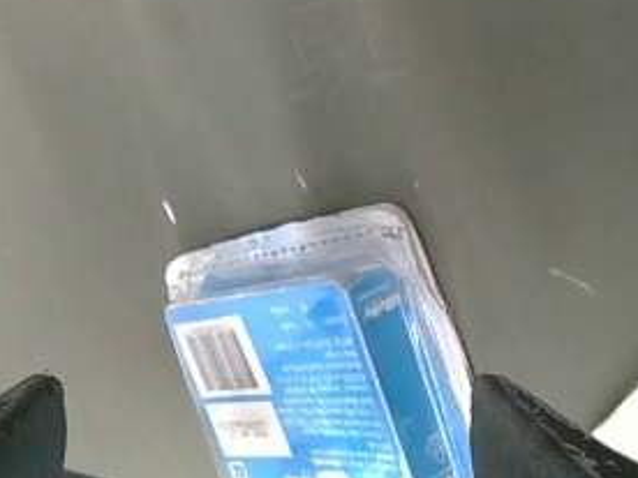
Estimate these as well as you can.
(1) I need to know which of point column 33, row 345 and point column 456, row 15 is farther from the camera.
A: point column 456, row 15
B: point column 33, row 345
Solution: B
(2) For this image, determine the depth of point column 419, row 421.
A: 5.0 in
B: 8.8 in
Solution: B
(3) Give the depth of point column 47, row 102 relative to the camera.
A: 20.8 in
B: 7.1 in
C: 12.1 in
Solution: C
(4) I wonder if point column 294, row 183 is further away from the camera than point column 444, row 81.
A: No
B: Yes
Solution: B
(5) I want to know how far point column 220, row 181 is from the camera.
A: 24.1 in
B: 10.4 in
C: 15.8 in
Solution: B
